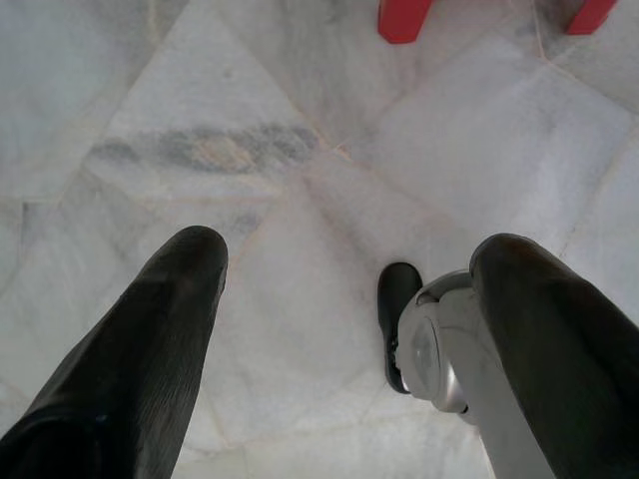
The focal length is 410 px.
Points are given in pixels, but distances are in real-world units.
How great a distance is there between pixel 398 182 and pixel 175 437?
0.593m

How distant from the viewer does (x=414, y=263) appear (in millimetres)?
630

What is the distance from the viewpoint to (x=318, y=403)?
637mm

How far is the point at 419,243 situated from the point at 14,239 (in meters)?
0.683

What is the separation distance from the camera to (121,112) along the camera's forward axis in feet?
2.224

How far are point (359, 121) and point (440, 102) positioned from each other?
0.129 metres

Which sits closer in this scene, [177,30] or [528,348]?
[528,348]

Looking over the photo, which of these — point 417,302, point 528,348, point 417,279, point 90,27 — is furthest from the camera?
point 90,27

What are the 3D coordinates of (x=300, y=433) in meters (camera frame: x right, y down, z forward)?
(-0.035, 0.313, 0.638)

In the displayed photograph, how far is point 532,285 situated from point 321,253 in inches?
22.22

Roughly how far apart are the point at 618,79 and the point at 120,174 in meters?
0.806

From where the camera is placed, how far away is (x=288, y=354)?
25.32 inches

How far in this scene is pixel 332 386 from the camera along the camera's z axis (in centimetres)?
63.6

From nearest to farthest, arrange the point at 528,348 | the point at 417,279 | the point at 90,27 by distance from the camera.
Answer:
1. the point at 528,348
2. the point at 417,279
3. the point at 90,27

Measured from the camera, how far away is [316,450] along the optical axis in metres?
0.636

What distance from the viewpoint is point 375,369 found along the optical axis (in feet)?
2.071

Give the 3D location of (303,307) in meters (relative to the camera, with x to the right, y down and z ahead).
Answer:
(-0.030, 0.113, 0.643)

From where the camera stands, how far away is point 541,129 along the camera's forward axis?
624 millimetres

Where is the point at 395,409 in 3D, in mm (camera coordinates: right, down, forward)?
(115, 270, 628)

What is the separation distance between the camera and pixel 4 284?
0.692 meters

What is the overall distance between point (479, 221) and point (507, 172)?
0.088 metres

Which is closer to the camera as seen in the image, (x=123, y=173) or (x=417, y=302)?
(x=417, y=302)

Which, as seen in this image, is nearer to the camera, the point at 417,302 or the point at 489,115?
the point at 417,302
